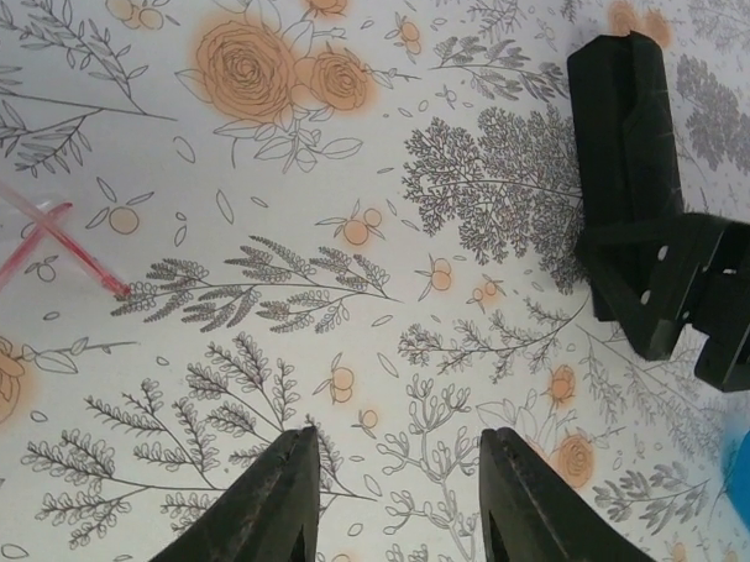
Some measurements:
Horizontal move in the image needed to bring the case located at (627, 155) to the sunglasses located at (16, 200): left.
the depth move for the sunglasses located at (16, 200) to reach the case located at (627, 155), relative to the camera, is farther
